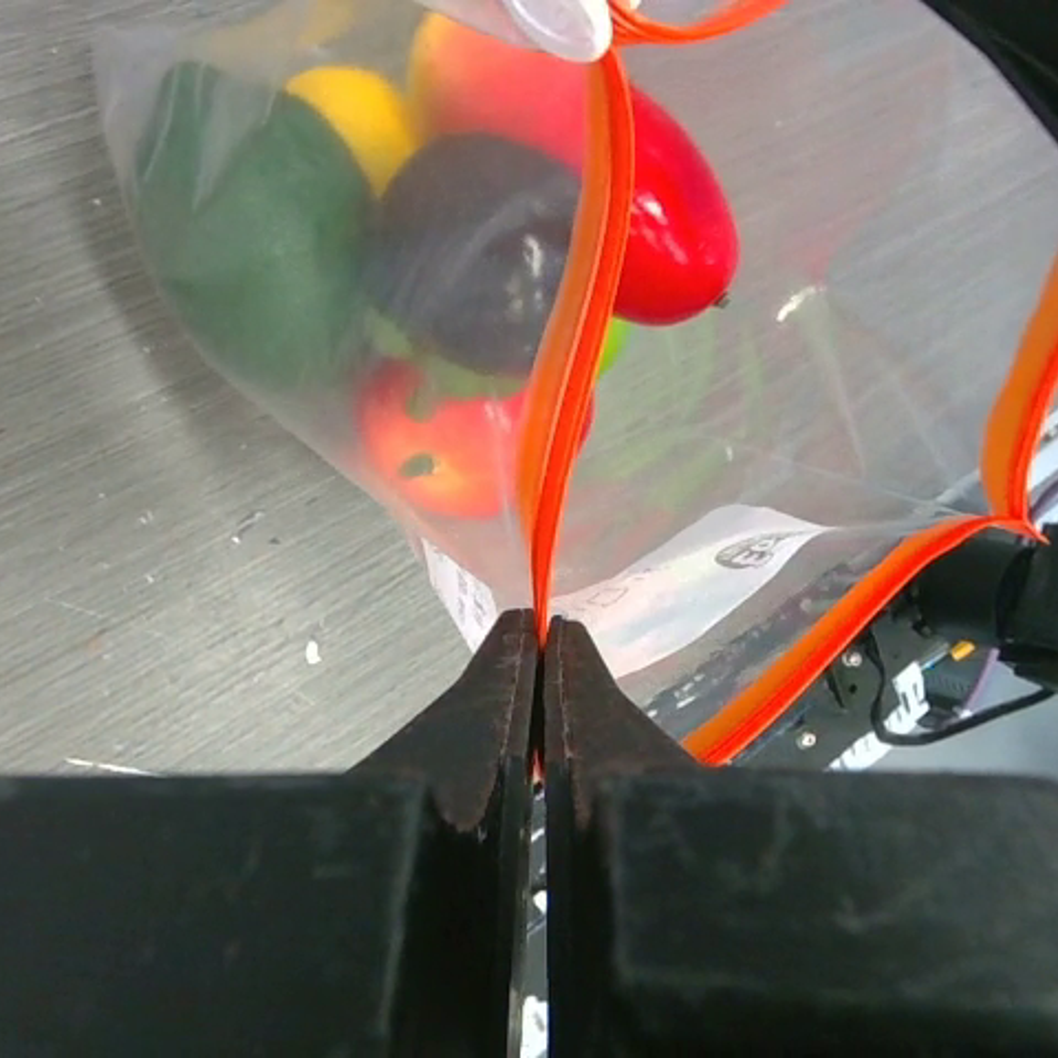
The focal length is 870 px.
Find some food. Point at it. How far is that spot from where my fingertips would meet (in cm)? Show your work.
Where the fingertips would meet: pixel (534, 631), depth ~ 14.9 cm
Food: pixel (254, 219), depth ~ 30.9 cm
Forward = object depth - fingertip depth = 30.9 - 14.9 = 16.0 cm
Right of the fingertips ~ -10.3 cm
Down from the fingertips ~ -13.0 cm
Total distance = sqrt(forward**2 + right**2 + down**2) = sqrt(16.0**2 + (-10.3)**2 + (-13.0)**2) = 23.0 cm
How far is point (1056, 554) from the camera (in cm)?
43.9
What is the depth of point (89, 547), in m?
0.317
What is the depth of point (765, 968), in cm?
3.0
